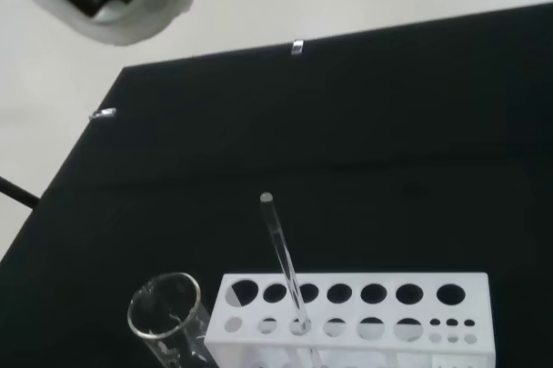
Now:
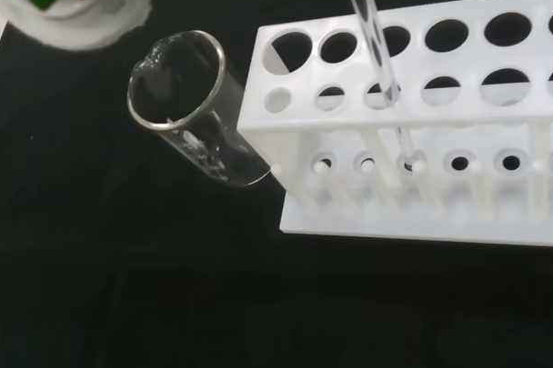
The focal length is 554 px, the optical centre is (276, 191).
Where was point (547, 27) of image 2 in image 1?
[395, 295]
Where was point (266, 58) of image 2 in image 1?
[227, 295]
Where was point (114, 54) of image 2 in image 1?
[103, 275]
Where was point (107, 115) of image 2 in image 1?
[92, 323]
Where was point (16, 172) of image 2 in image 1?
[5, 364]
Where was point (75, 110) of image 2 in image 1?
[64, 317]
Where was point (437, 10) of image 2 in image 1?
[335, 277]
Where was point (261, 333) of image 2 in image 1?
out of view
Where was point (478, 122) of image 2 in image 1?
[356, 348]
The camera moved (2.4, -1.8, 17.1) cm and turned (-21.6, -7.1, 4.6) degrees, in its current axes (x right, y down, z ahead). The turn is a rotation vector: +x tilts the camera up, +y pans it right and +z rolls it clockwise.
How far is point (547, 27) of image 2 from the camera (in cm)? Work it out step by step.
Same point in image 1: (395, 295)
Lens distortion: small
With the camera's turn undone = (395, 295) rotated by (21.6, 7.1, -4.6) degrees = (470, 70)
Disparity in x = 470 - 547 = -77 px
Pixels from centre = 470 - 276 = 194 px
Depth = (focal length * move right - pixels from centre * move ahead) / disparity = (554 * 2.4 - 194 * 17.1) / (-77) = (1329.6 - 3317.4) / (-77) = -1987.8 / (-77) = 25.8 cm
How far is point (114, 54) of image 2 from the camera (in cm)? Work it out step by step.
Same point in image 1: (103, 275)
Lens distortion: small
With the camera's turn undone = (103, 275) rotated by (21.6, 7.1, -4.6) degrees = (174, 75)
Disparity in x = 174 - 114 = 60 px
Pixels from centre = 174 - 276 = -102 px
Depth = (focal length * move right - pixels from centre * move ahead) / disparity = (554 * 2.4 - (-102) * 17.1) / 60 = (1329.6 - (-1744.2)) / 60 = 3073.8 / 60 = 51.2 cm
